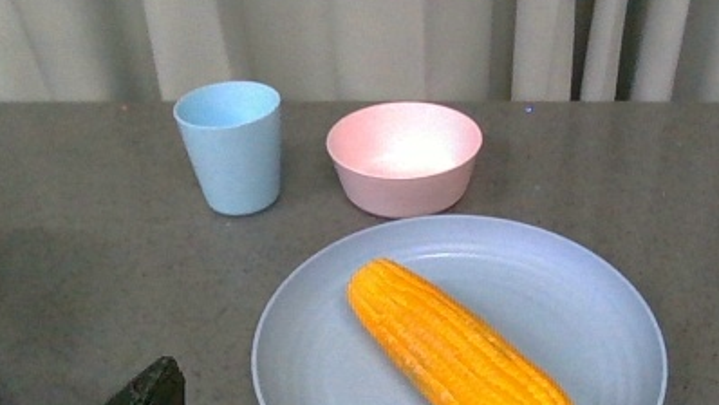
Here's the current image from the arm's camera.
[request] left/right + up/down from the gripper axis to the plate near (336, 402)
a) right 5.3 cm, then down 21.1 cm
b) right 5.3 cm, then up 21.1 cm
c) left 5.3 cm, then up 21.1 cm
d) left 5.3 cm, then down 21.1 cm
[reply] d
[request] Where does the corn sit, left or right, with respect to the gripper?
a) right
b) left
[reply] a
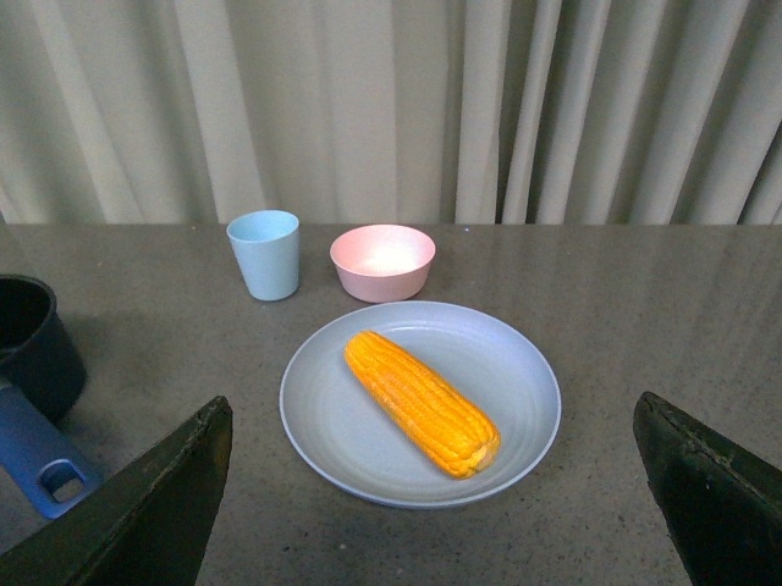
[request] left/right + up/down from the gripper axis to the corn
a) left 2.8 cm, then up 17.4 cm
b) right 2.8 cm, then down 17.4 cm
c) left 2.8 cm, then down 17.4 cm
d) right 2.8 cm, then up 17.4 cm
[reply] b
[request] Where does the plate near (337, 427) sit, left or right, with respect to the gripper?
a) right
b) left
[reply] b
